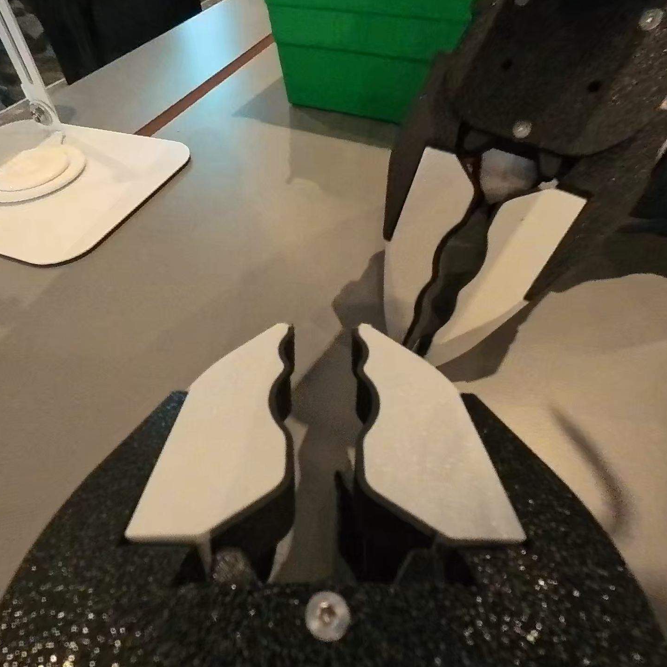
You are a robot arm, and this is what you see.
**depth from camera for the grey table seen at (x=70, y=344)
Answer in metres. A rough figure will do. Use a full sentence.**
As far as I can tell, the grey table seen at (x=70, y=344) is 0.21 metres from the camera.

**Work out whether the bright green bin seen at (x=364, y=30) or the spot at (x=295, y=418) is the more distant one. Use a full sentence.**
Comparing the spot at (x=295, y=418) and the bright green bin seen at (x=364, y=30), the more distant object is the bright green bin seen at (x=364, y=30).

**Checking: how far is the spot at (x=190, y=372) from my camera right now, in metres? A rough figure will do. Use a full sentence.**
From the lens, the spot at (x=190, y=372) is about 0.20 metres away.

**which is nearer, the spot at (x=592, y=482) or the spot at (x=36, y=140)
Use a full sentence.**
Comparing how far the spot at (x=592, y=482) and the spot at (x=36, y=140) are from the camera, the nearer is the spot at (x=592, y=482).

